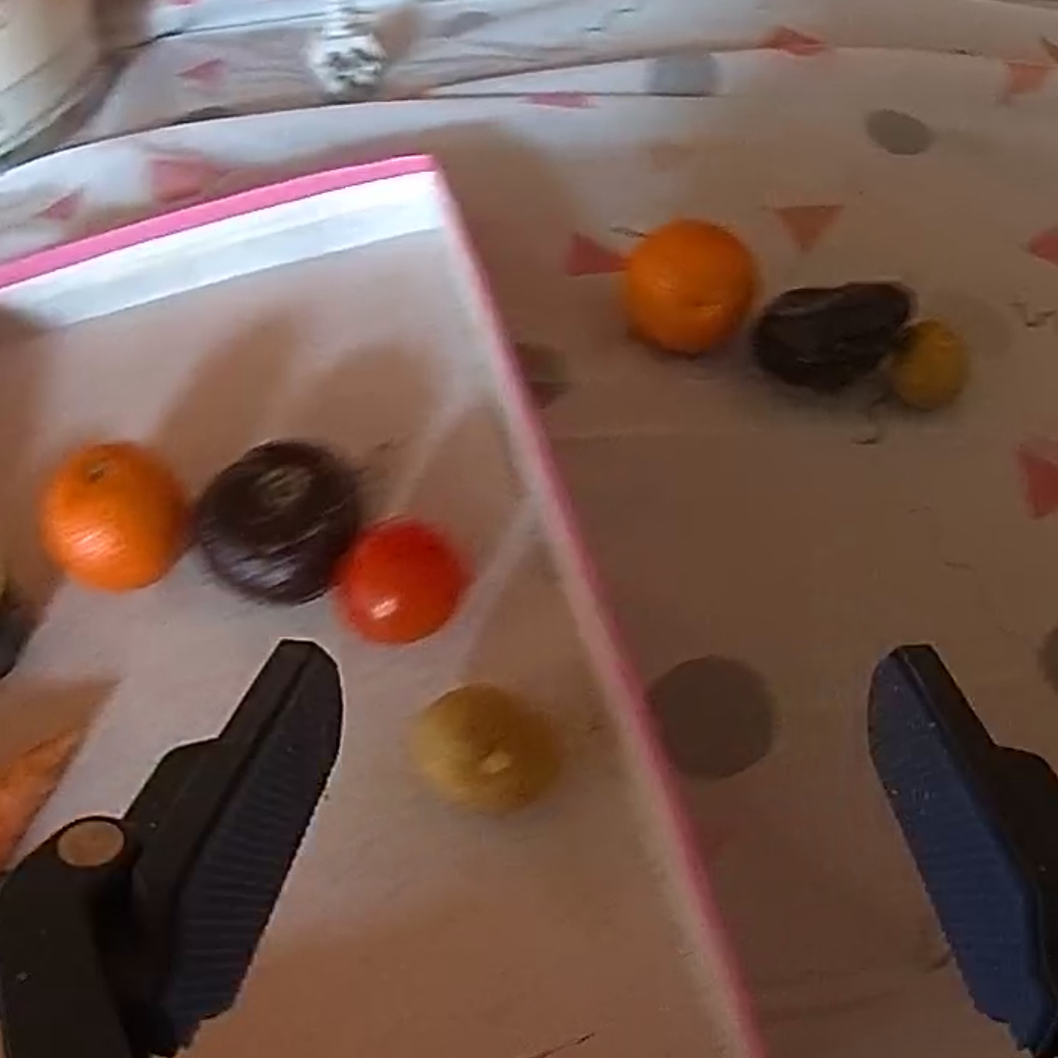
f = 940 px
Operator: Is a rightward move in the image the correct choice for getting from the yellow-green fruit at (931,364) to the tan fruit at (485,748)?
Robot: no
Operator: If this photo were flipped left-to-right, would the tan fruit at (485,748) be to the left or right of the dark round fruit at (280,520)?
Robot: left
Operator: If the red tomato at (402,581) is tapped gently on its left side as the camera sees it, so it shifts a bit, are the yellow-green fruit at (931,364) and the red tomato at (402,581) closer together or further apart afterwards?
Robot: closer together
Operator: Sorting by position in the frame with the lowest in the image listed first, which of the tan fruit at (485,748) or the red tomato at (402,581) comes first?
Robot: the tan fruit
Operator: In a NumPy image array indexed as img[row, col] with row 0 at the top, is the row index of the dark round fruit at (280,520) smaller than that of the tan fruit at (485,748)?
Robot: yes
